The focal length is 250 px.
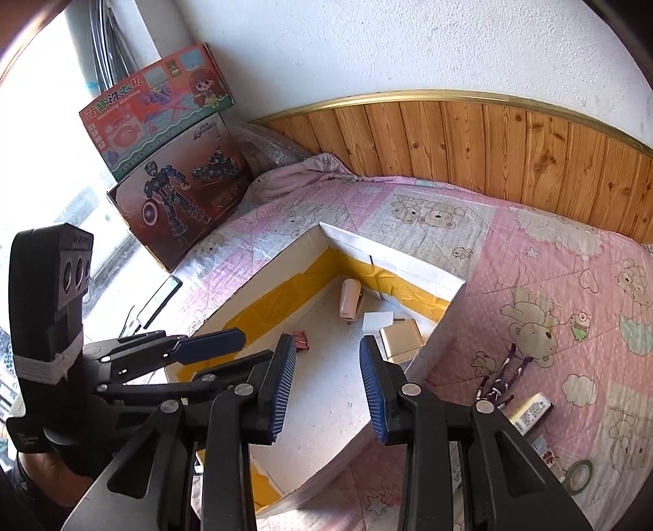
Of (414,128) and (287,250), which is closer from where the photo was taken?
(287,250)

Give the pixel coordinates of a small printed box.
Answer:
[531,413]

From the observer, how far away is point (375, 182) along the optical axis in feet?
2.085

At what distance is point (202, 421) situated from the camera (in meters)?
0.063

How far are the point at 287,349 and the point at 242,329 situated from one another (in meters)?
0.246

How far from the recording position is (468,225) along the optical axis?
1.405ft

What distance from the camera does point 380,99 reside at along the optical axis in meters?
0.457

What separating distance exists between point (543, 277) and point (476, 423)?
1.252ft

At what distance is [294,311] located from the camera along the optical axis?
381mm

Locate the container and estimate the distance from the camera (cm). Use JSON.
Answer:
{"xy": [408, 266], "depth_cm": 27.2}

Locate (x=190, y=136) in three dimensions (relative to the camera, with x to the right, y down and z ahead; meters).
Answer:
(-0.420, -0.420, 0.593)

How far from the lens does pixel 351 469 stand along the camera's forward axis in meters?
0.227

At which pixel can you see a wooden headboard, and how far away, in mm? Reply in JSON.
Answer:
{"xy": [490, 139], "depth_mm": 380}

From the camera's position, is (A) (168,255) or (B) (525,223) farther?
(A) (168,255)

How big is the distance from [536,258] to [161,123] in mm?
960

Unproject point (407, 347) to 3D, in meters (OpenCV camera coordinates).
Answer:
(0.088, 0.082, 0.265)

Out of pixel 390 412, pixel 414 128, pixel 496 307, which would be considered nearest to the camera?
pixel 390 412

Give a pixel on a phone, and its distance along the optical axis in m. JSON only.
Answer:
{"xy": [159, 300], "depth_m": 0.554}

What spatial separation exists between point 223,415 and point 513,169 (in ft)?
1.947

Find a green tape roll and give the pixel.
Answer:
[580, 476]

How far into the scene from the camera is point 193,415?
0.065 meters

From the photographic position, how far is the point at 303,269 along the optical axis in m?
0.360
